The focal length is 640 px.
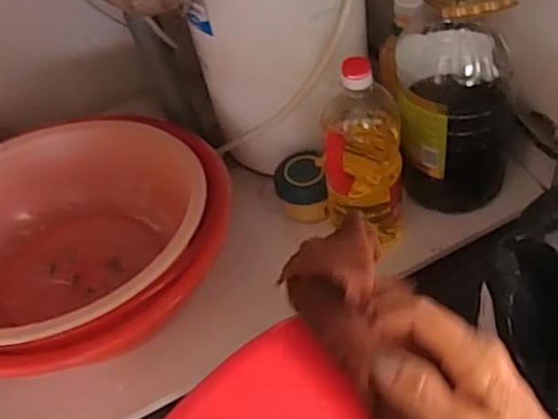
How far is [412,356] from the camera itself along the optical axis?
0.314 m

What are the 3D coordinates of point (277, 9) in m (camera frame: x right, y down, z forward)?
(0.001, -0.241, 0.765)

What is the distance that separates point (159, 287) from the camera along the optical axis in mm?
704

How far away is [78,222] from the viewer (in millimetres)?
902

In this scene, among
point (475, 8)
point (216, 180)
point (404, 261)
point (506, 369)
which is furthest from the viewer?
point (404, 261)

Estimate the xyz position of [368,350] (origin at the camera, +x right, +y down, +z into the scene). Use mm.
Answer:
(46, 69, 320)

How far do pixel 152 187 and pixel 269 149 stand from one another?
166mm

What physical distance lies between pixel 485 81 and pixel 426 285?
0.947 ft

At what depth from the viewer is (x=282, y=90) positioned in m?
0.846

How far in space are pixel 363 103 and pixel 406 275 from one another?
264 mm

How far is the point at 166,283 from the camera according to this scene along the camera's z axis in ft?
2.330

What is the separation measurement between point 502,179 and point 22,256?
627 millimetres

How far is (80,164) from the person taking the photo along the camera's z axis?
2.823ft

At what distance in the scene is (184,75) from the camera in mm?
981

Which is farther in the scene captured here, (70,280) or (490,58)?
(70,280)

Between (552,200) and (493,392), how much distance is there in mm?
289

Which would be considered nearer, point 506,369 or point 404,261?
point 506,369

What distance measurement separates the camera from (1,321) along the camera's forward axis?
0.794 m

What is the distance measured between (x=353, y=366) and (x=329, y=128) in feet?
1.477

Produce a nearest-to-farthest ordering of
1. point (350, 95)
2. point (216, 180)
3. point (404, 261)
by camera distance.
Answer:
point (350, 95)
point (216, 180)
point (404, 261)

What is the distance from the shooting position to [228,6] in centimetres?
77.5

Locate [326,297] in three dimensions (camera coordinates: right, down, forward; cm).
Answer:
(2.6, 4.4, 33.3)
